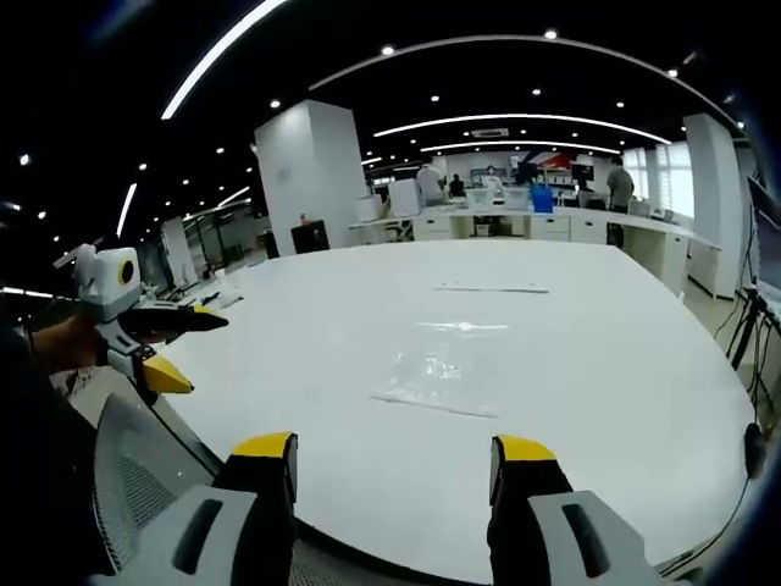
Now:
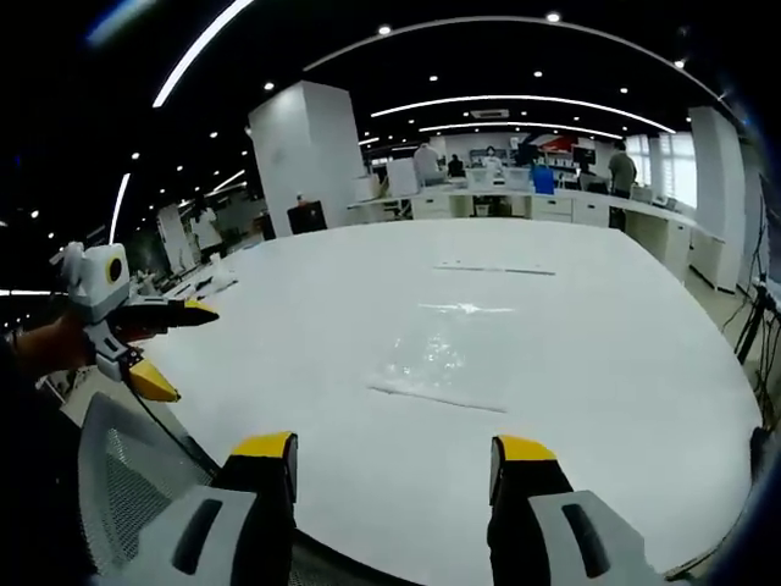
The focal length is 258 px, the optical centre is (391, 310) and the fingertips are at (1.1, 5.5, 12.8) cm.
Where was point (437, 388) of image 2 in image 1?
[436, 398]
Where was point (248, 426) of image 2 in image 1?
[255, 428]
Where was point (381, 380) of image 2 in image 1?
[382, 390]
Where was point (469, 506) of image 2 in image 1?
[467, 503]
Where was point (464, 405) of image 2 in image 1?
[464, 413]
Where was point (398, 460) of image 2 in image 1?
[399, 461]
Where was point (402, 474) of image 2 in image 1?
[403, 473]
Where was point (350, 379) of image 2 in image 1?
[353, 389]
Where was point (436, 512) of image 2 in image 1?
[436, 508]
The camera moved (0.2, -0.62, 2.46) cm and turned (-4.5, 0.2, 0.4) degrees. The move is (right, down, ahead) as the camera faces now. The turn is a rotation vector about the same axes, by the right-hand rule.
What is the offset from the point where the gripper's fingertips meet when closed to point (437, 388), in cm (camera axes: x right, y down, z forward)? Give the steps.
Same point in image 1: (436, 398)
Lens distortion: too large to triangulate
Estimated depth ≈ 29.2 cm
Right of the camera ≈ 5.4 cm
Down from the camera ≈ 9.2 cm
Offset = (right, down, depth) − fingertips = (5.4, 9.2, 29.2) − (1.1, 5.5, 12.8) = (4.3, 3.7, 16.4) cm
Is that point where the fingertips would close? no
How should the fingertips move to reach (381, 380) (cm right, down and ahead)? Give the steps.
Same point in image 1: (382, 390)
Lens distortion: too large to triangulate
Estimated depth ≈ 32.2 cm
Right of the camera ≈ -1.3 cm
Down from the camera ≈ 8.9 cm
Offset = (right, down, depth) − fingertips = (-1.3, 8.9, 32.2) − (1.1, 5.5, 12.8) = (-2.4, 3.4, 19.4) cm
Is that point where the fingertips would close? no
